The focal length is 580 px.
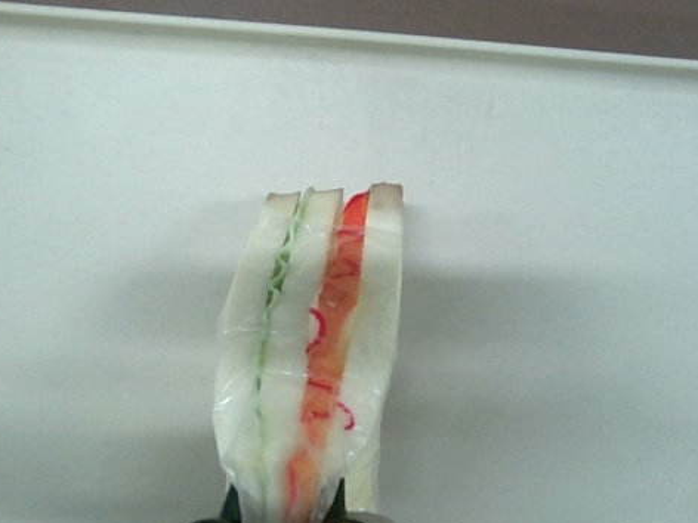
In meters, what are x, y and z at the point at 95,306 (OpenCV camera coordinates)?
(-0.101, 0.018, 0.224)

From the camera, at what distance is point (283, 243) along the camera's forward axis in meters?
0.17

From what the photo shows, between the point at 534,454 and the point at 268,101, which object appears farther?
the point at 534,454

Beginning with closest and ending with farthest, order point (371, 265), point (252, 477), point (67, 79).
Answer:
point (252, 477), point (371, 265), point (67, 79)

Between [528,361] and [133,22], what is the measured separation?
0.669ft

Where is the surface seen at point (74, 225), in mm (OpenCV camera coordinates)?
(-106, -14, 220)

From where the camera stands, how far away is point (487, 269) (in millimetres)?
237

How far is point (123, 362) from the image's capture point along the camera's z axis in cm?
22.8

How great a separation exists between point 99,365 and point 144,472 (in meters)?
0.05

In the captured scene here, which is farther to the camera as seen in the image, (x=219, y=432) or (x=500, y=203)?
(x=500, y=203)

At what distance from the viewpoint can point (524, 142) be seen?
23.2cm

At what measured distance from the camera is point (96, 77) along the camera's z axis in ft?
0.70

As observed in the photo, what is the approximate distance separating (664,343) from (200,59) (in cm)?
22.4

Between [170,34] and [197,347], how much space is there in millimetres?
119

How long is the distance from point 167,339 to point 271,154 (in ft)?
0.28

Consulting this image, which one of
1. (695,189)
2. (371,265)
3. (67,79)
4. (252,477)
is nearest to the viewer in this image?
(252,477)

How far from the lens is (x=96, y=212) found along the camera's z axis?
22.0 cm

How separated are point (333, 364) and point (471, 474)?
139 millimetres

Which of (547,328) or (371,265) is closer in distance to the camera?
(371,265)

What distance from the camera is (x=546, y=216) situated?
237mm

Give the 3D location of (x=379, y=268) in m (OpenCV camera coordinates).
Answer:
(0.008, 0.002, 0.161)

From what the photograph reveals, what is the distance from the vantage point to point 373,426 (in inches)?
5.47

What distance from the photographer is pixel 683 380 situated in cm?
25.2
